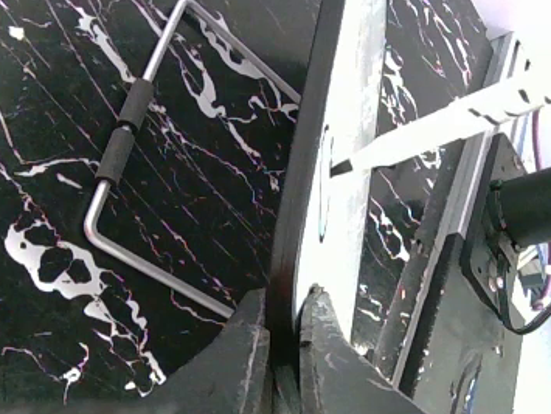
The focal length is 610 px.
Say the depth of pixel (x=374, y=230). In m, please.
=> ~0.404 meters.
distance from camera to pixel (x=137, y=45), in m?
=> ~0.300 meters.
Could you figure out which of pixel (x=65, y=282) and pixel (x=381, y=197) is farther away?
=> Pixel (x=381, y=197).
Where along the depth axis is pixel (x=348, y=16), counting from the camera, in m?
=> ~0.156 meters.
